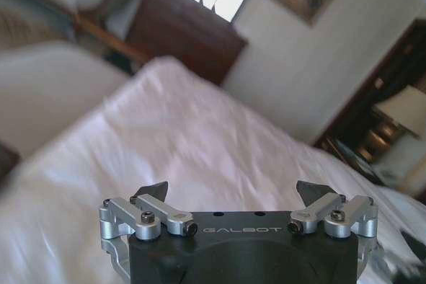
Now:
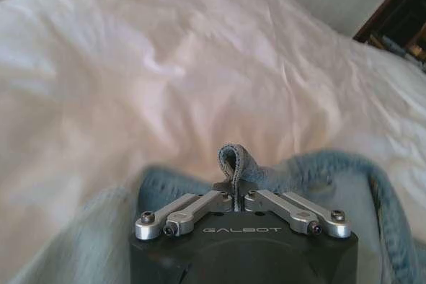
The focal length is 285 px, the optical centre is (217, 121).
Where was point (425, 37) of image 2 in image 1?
[371, 143]
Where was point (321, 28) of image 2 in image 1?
[279, 138]
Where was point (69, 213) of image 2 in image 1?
[109, 274]
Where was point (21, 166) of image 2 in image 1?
[86, 247]
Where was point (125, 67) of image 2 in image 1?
[135, 184]
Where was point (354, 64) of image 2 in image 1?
[302, 170]
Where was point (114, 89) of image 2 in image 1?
[128, 200]
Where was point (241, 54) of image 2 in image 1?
[209, 170]
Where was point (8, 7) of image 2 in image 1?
[73, 149]
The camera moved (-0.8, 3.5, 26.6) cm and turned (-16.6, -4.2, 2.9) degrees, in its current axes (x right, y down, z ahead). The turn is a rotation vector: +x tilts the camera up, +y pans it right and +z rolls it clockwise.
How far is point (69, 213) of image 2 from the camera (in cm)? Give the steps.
In image 1: (109, 274)
Lens distortion: small
Corrected for the turn = (109, 274) rotated by (16.6, 4.2, -2.9) degrees = (147, 181)
Disparity in x = 147 - 69 = 78 px
Pixels from centre = 147 - 217 = -70 px
Depth = (focal length * move right - pixels from centre * move ahead) / disparity = (285 * (-0.8) - (-70) * 26.6) / 78 = (-228 - (-1862)) / 78 = 1634 / 78 = 20.9 cm
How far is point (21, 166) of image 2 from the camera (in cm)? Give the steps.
In image 1: (86, 247)
Lens distortion: small
Corrected for the turn = (86, 247) rotated by (16.6, 4.2, -2.9) degrees = (124, 160)
Disparity in x = 124 - 21 = 103 px
Pixels from centre = 124 - 217 = -93 px
Depth = (focal length * move right - pixels from centre * move ahead) / disparity = (285 * (-0.8) - (-93) * 26.6) / 103 = (-228 - (-2473.8)) / 103 = 2245.8 / 103 = 21.8 cm
